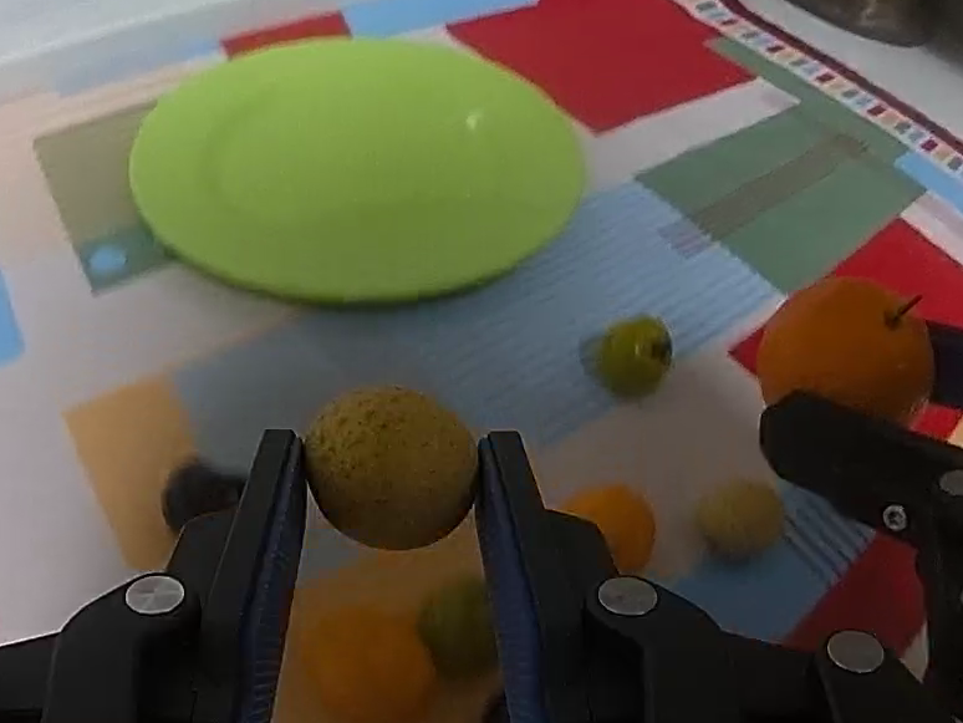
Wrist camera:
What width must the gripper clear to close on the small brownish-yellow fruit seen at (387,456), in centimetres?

2.5 centimetres

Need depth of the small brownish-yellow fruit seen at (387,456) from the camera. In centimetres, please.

10.7 centimetres

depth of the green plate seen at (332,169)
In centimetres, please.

37.2 centimetres

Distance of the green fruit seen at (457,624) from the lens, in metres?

0.189 metres

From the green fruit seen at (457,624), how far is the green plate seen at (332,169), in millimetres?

236 millimetres

